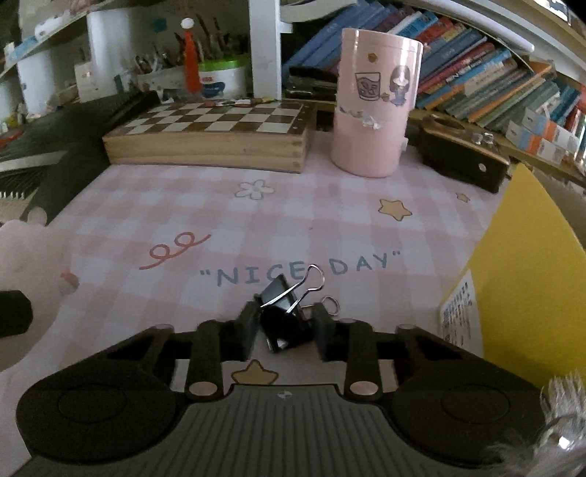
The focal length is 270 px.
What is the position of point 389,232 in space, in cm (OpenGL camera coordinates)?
(9.4, 1.0, -22.8)

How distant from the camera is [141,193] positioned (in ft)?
0.910

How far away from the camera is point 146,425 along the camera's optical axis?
0.041m

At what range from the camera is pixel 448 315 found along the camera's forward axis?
0.147m

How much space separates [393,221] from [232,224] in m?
0.146

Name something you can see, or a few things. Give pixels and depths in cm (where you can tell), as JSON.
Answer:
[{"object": "black clip", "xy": [284, 312], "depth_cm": 14.0}, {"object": "yellow box", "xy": [527, 279]}, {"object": "mat", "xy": [311, 220], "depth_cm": 24.0}]

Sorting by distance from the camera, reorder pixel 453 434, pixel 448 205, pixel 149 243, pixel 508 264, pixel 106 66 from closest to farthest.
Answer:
pixel 453 434
pixel 508 264
pixel 149 243
pixel 448 205
pixel 106 66

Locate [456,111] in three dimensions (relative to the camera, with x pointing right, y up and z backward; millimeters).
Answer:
(323, 245, -389)

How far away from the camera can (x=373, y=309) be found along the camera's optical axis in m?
0.174

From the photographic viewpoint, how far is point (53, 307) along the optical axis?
0.167 meters

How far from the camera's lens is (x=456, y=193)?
0.917 feet

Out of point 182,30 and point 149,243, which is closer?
point 149,243

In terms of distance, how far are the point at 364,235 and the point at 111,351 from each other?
205 mm

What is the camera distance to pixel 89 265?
201mm

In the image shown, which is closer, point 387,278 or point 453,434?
point 453,434

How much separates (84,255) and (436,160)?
1.365 feet

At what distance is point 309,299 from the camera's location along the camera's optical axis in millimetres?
181

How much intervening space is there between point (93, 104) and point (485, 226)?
711mm
